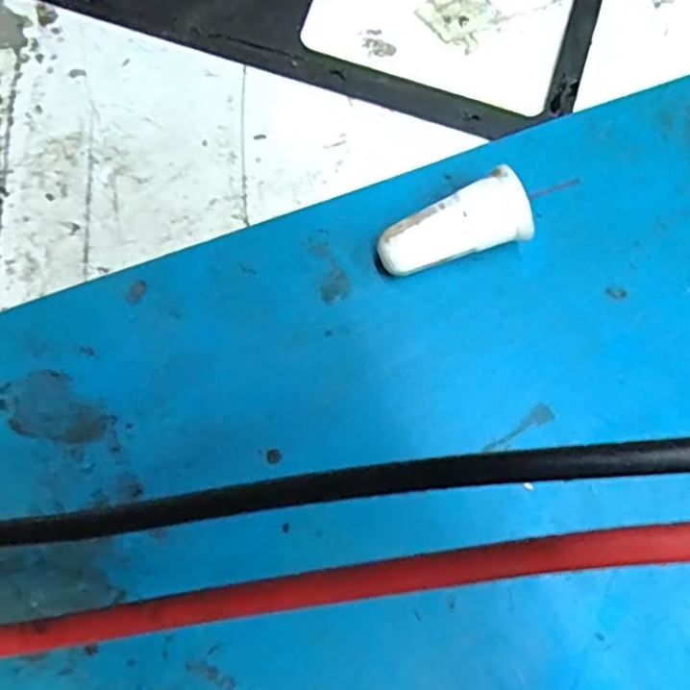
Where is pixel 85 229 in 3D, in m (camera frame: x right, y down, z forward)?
(-0.041, -0.018, 0.105)

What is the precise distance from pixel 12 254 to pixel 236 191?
3.6cm

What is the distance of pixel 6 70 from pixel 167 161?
31 millimetres

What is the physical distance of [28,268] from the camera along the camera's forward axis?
0.103m

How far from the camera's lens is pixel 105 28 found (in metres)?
0.112

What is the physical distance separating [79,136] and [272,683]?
89mm

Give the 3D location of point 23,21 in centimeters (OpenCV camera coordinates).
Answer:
(-5.4, -5.4, 11.1)

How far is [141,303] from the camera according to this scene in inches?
4.00

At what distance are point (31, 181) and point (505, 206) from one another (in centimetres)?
7.4

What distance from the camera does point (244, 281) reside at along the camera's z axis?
0.102 m

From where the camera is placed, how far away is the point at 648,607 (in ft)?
0.317

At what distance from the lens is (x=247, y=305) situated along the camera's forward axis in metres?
0.102

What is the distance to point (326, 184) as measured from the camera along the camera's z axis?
10.9 cm

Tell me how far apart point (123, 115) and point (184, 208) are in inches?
0.77

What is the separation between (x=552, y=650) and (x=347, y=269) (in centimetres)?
6.4

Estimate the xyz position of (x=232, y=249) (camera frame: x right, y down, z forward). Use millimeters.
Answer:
(-18, -15, 104)

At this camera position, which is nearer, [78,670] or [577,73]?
[78,670]

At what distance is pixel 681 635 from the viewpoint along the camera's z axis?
0.096 metres

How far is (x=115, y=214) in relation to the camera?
0.347ft
